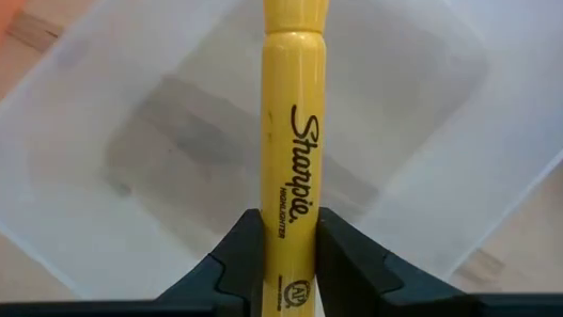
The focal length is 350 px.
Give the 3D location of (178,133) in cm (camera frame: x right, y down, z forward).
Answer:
(-4.8, -1.1, 16.1)

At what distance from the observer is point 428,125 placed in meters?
0.17

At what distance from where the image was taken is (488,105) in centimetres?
17.3

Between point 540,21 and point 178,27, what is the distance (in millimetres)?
171

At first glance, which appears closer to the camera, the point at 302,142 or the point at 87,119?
the point at 302,142

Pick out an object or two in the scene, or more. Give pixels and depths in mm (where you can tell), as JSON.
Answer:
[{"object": "yellow highlighter marker", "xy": [294, 139], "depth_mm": 88}, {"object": "clear bin", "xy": [135, 139]}]

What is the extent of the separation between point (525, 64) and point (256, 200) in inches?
5.68

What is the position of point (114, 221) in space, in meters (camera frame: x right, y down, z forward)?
(-0.080, 0.030, 0.160)

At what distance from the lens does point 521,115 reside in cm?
17.5

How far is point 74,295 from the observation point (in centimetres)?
16.0

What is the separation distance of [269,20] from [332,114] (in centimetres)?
8.3

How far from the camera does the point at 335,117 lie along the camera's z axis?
16.7cm

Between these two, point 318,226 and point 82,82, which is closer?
point 318,226

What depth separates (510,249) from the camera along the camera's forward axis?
17.7 cm

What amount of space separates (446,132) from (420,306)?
0.14 metres

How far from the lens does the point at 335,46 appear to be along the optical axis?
0.17 metres

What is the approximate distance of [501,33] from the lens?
17.2 centimetres

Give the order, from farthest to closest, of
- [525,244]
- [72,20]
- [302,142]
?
[525,244] → [72,20] → [302,142]
